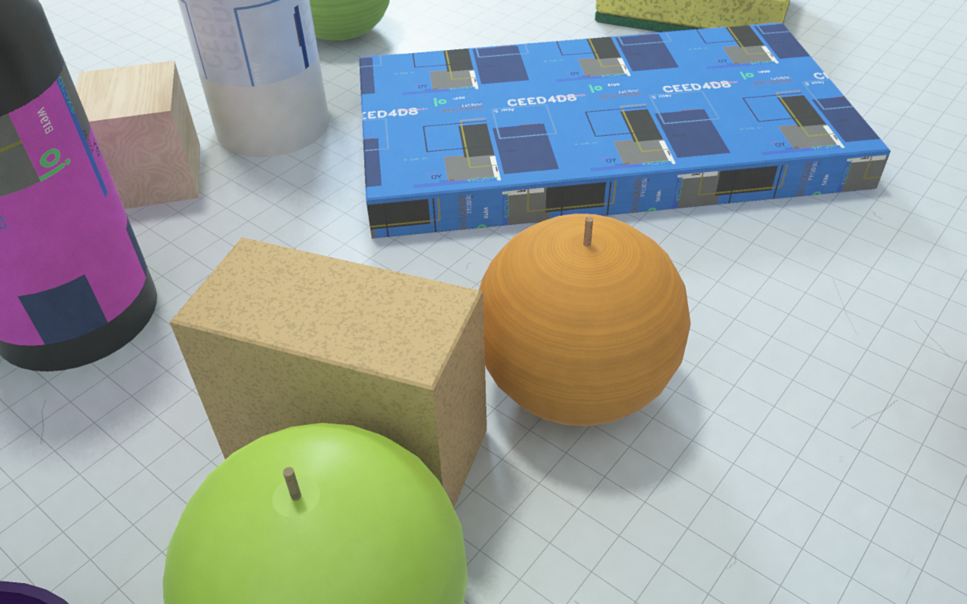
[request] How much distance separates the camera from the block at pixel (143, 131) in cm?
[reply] 37.2 centimetres
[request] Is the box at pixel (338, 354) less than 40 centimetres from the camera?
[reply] Yep
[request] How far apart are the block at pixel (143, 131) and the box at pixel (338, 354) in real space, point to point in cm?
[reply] 20.0 centimetres
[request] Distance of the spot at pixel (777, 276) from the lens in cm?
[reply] 35.4 centimetres
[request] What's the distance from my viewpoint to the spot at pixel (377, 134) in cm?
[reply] 39.7 centimetres
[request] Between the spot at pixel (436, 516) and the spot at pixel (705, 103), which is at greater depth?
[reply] The spot at pixel (705, 103)
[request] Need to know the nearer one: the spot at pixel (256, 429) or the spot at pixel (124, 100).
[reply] The spot at pixel (256, 429)
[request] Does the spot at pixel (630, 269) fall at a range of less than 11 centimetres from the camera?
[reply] Nope
